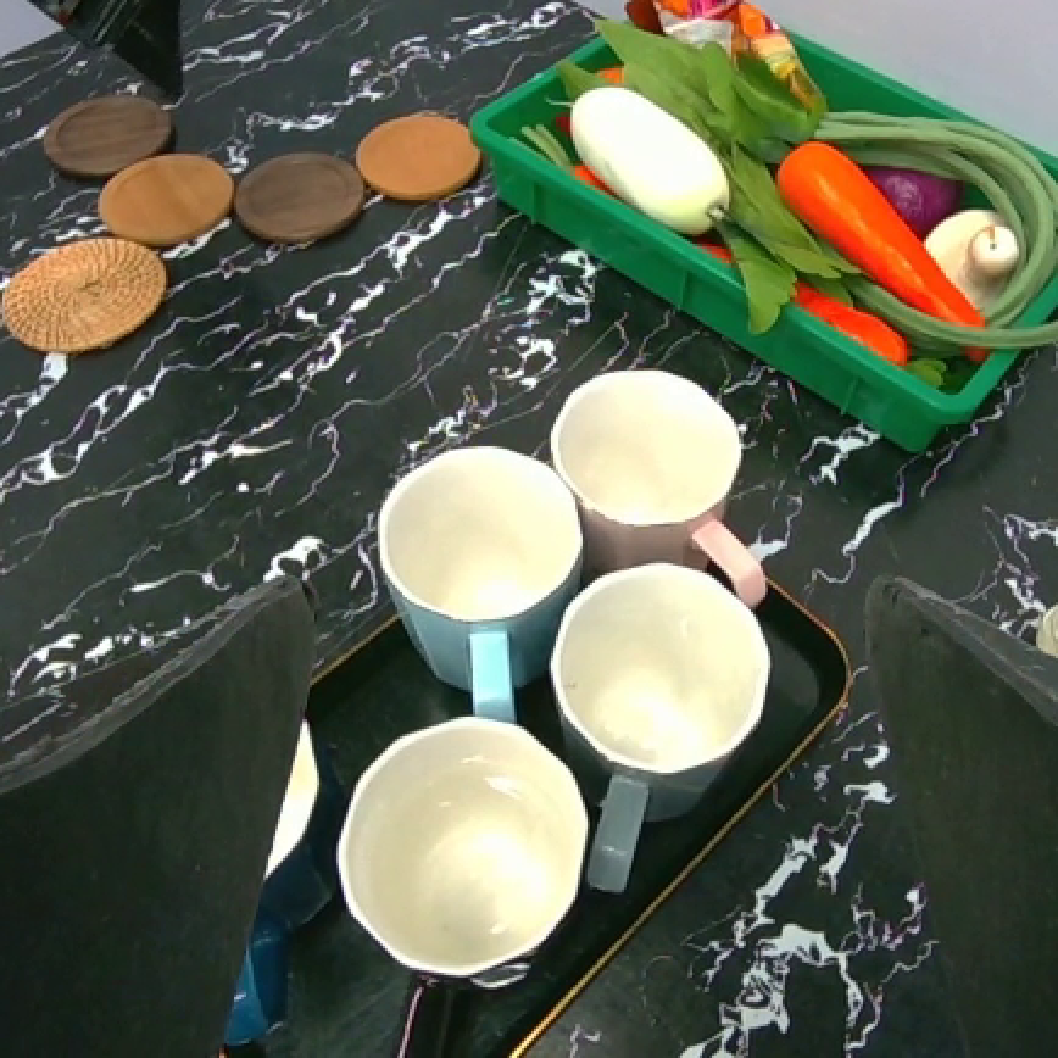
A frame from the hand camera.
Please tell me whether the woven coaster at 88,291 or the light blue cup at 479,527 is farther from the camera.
The woven coaster
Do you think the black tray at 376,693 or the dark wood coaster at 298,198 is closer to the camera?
The black tray
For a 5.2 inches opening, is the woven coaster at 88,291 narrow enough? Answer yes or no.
Yes
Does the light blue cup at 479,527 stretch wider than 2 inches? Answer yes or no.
Yes
